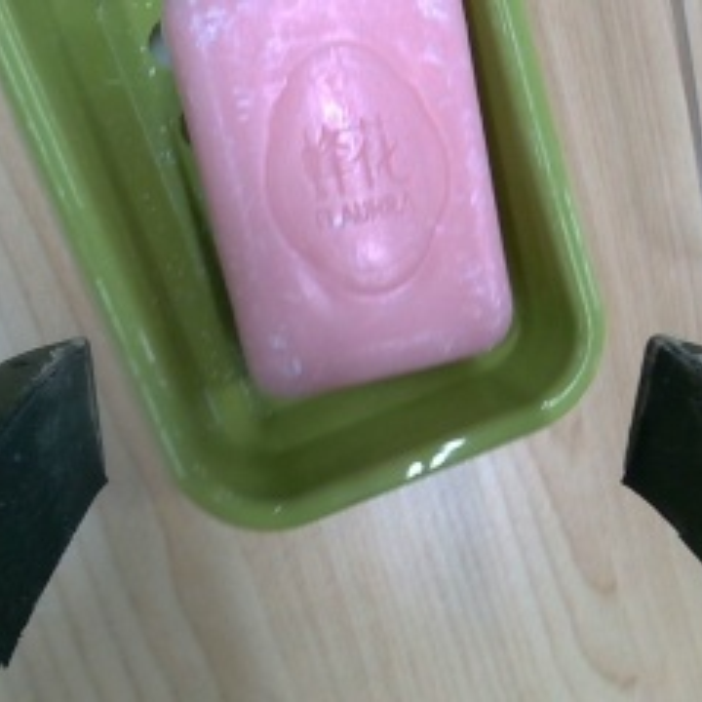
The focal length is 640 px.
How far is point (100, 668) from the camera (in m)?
0.162
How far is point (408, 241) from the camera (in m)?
0.114
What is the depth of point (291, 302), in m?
0.114
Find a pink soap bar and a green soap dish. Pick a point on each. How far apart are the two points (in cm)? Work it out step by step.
Pink soap bar: pixel (329, 89), depth ≈ 10.7 cm
Green soap dish: pixel (276, 460), depth ≈ 13.9 cm
Gap across the image ≈ 6.9 cm
Depth gap = 13.9 - 10.7 = 3.2 cm
Straight-line distance = √(gap across the image² + depth gap²) = √(6.9² + 3.2²) = 7.6 cm
